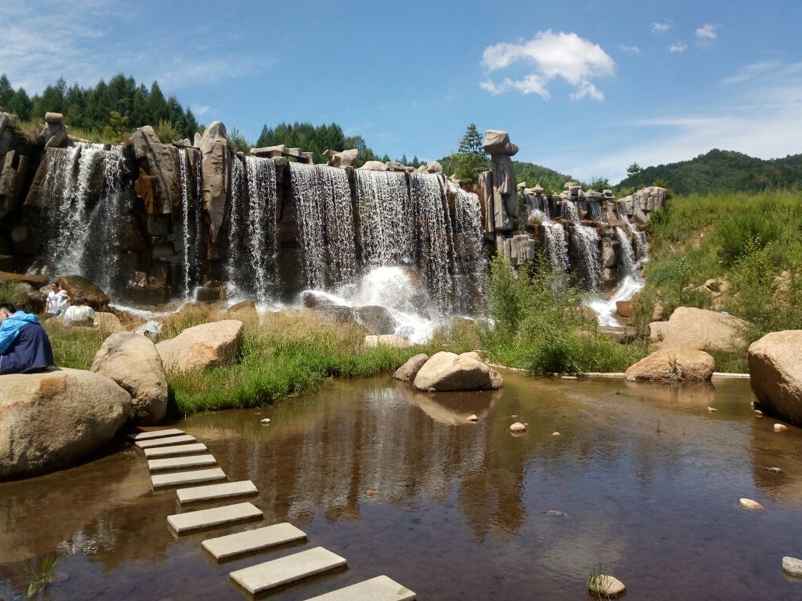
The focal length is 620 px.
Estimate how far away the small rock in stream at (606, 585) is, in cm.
327.7
